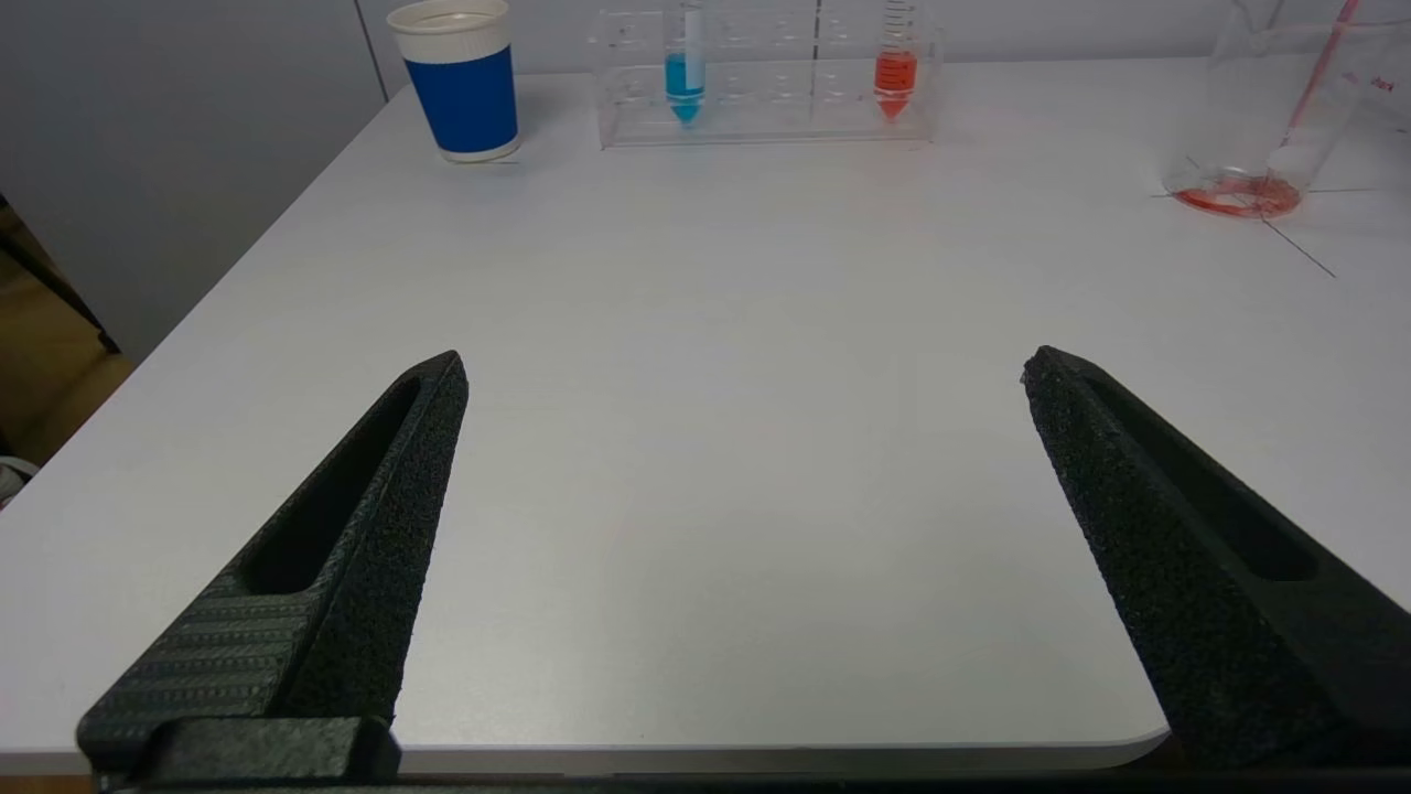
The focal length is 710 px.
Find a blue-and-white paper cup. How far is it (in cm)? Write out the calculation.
Location: (482, 125)
Opposite edges: (413, 84), (511, 76)
Apparent size = √((511 − 413)² + (84 − 76)²) = 98 px
True size ≈ 6.3 cm
Depth = focal length × true size ÷ apparent size = 710 × 6.3 ÷ 98 = 45.6 cm
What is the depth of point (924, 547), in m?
0.251
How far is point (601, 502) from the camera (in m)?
0.271
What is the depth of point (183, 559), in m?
0.257
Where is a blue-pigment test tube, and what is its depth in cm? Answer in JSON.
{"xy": [684, 75], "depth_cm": 50.4}
